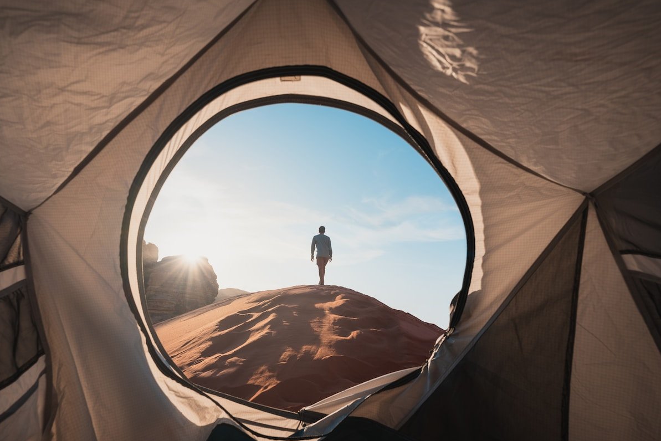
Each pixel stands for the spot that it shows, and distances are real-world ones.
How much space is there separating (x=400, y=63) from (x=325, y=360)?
3.23m

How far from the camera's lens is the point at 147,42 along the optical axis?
1.31 m

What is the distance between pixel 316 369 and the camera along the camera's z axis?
3627 mm

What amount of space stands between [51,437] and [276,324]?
167 inches

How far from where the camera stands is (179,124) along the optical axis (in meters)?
1.86

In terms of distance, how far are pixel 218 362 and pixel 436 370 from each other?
287 centimetres

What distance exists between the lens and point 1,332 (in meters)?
1.17

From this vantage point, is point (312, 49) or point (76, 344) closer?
point (76, 344)

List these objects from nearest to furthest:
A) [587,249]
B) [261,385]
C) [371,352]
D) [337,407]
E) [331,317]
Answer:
[587,249], [337,407], [261,385], [371,352], [331,317]

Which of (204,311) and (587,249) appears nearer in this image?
(587,249)

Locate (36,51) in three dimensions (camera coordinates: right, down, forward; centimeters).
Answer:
(-98, -56, 104)

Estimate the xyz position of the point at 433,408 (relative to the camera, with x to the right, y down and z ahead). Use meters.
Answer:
(0.58, 1.12, 2.04)

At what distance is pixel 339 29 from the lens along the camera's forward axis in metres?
1.89

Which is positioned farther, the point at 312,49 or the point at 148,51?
the point at 312,49

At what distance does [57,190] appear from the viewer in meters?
1.54

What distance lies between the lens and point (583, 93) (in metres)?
1.34

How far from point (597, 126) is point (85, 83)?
77.9 inches

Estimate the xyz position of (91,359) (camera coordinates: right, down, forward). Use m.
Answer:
(-1.30, 0.75, 1.63)

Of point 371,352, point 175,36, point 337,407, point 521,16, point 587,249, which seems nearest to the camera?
point 521,16

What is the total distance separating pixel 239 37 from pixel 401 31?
0.91m

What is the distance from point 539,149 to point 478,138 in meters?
0.28

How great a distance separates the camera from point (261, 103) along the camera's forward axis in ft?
8.02

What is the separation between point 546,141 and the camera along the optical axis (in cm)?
161
